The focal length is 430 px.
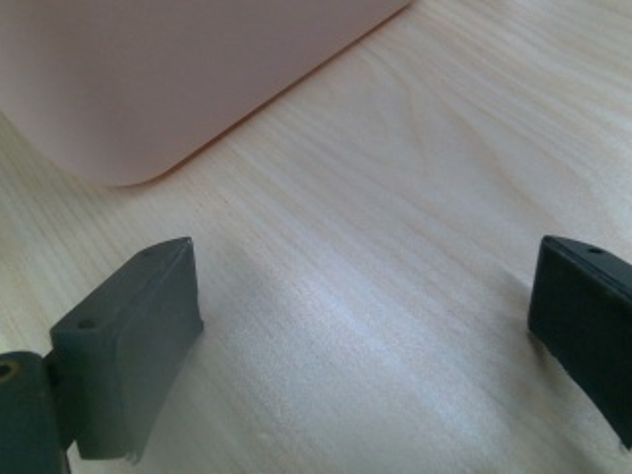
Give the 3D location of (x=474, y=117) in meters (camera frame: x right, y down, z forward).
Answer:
(0.050, -0.038, 0.134)

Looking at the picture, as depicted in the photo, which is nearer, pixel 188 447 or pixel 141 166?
pixel 188 447

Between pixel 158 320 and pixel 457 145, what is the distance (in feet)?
0.323

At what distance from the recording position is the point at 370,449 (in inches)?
3.57

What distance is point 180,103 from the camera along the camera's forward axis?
0.367 feet

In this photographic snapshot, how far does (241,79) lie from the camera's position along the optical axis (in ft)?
0.400

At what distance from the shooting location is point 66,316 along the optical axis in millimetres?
64

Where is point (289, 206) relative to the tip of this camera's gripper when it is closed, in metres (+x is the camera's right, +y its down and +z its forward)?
(-0.019, -0.015, 0.009)

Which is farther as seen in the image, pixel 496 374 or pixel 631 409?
pixel 496 374

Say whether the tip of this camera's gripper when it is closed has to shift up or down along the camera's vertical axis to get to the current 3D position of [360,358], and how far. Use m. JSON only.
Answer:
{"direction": "down", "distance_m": 0.022}

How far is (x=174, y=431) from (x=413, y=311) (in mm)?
61

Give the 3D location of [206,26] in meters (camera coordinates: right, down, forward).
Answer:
(-0.026, -0.050, 0.102)

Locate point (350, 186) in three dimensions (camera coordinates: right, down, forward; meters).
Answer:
(0.010, -0.014, 0.123)

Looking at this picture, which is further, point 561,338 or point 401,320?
point 401,320

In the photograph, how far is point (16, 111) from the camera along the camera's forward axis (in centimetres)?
9.2

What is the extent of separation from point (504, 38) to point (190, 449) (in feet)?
0.530

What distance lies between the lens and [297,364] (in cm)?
10.0

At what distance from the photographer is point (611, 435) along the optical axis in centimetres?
9.0

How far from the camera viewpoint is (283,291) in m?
0.109

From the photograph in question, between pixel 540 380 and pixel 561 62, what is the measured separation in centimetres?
11.0

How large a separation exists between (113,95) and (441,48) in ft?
0.360

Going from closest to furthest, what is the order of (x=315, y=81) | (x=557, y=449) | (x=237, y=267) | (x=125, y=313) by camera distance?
1. (x=125, y=313)
2. (x=557, y=449)
3. (x=237, y=267)
4. (x=315, y=81)

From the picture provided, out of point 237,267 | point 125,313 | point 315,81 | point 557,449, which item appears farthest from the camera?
point 315,81

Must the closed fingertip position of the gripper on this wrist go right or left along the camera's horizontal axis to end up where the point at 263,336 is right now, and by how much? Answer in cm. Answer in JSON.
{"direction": "left", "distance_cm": 2.4}

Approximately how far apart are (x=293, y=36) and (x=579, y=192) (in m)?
0.094

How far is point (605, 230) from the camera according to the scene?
11.3cm

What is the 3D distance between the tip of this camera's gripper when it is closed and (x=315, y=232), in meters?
0.015
